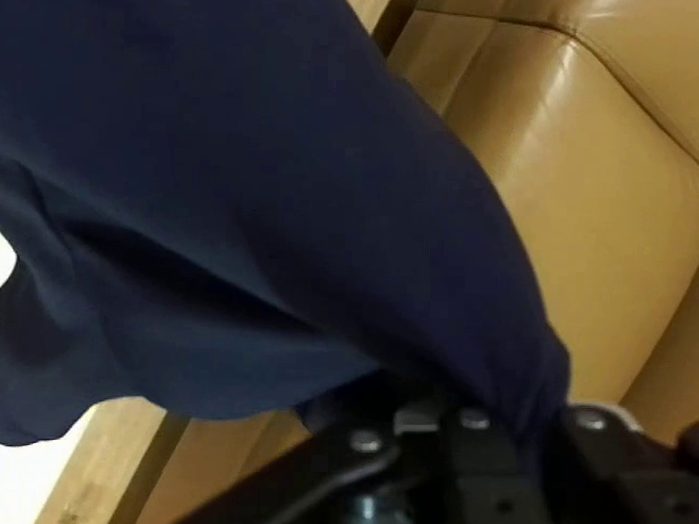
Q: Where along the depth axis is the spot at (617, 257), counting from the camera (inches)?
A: about 43.8 inches
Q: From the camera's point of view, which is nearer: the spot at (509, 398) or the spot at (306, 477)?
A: the spot at (306, 477)
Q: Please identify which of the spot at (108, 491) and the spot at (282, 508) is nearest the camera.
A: the spot at (282, 508)
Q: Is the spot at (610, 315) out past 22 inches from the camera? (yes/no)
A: yes
